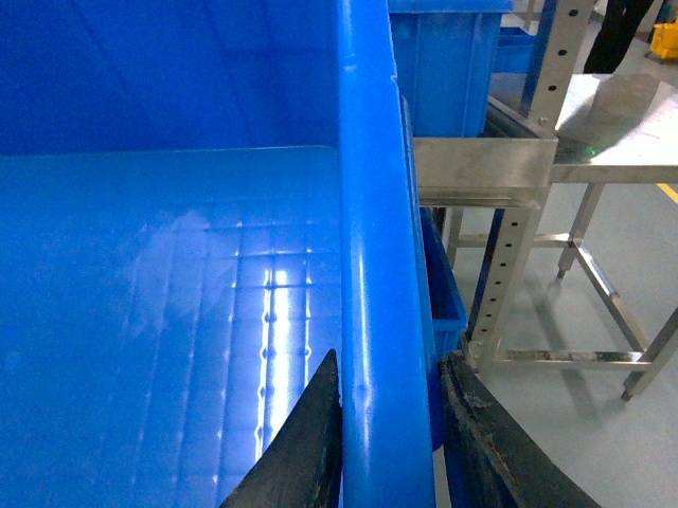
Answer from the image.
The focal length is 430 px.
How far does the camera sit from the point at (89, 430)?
It's roughly 22.3 cm from the lens.
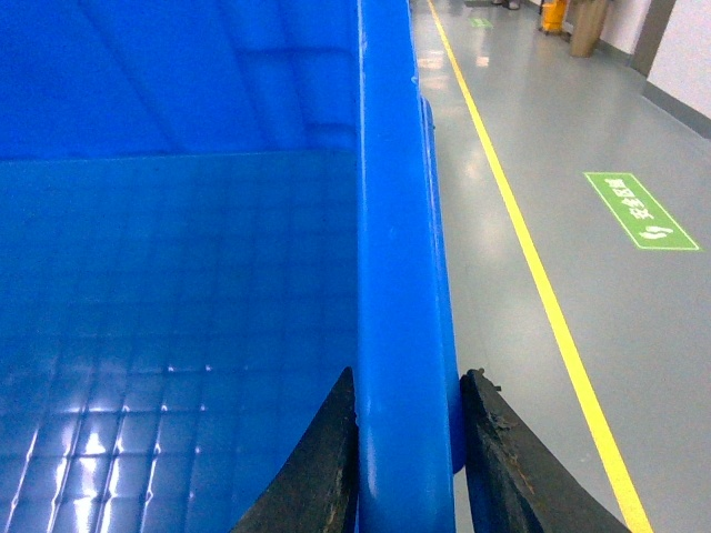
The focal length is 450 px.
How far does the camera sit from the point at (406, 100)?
It's roughly 10.8 cm from the lens.
